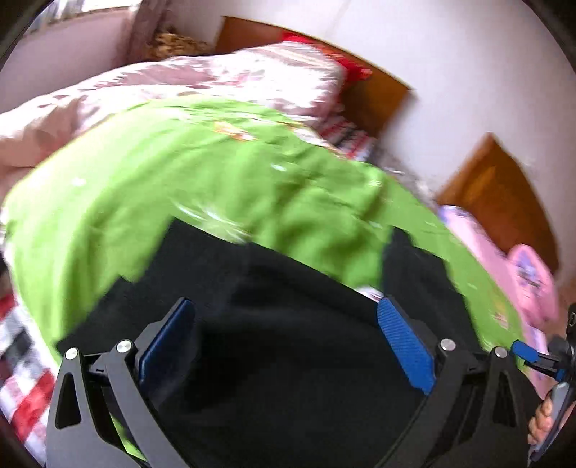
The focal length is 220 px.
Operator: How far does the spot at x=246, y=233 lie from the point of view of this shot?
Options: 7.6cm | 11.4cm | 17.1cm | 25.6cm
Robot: 17.1cm
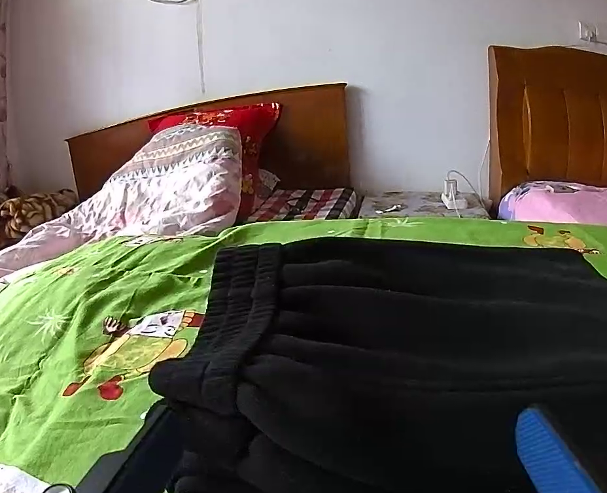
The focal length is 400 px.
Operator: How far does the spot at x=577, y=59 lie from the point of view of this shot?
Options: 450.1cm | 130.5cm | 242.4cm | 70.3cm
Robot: 130.5cm
